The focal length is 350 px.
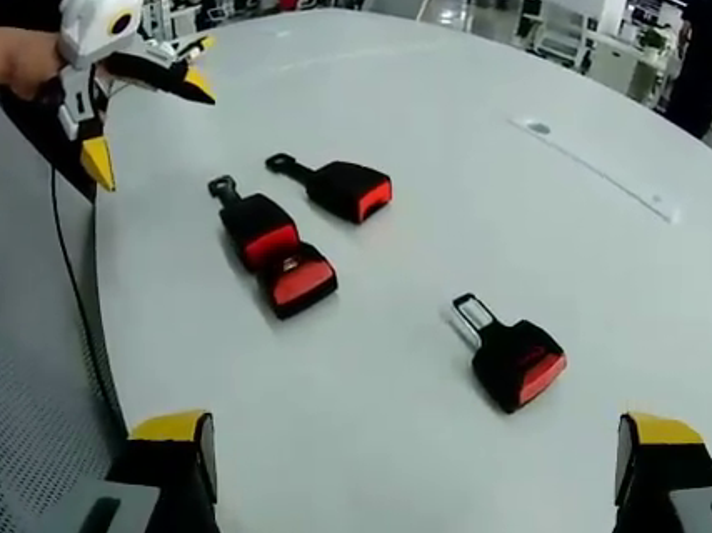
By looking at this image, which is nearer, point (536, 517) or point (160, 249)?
point (536, 517)

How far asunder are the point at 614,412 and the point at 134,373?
35.2 cm

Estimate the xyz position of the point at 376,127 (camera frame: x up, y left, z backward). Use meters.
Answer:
(0.196, -0.024, -0.470)

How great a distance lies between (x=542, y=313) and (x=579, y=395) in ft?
0.25

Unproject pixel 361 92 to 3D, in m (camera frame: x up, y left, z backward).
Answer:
(0.299, -0.001, -0.556)

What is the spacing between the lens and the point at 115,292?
0.27m

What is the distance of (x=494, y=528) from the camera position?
146 millimetres

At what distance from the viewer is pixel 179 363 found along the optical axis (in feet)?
0.74

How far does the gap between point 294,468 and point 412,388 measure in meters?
0.09

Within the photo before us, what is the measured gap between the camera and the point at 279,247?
271 millimetres

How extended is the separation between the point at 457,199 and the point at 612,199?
9.31 inches

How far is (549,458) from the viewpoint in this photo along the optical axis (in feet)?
0.56

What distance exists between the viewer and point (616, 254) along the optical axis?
301 mm

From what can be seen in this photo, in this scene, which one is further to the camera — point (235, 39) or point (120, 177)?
point (235, 39)

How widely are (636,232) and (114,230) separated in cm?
61.2

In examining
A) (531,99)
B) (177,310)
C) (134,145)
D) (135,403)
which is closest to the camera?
(135,403)

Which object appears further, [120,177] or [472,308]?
[120,177]

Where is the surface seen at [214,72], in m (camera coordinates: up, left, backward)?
(0.461, 0.356, -0.709)

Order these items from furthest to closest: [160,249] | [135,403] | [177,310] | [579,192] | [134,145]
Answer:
[134,145] → [579,192] → [160,249] → [177,310] → [135,403]

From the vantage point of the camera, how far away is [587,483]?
0.508 ft

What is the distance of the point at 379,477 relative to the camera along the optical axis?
175 millimetres

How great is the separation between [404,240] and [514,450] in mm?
196

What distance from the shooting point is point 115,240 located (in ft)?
1.04
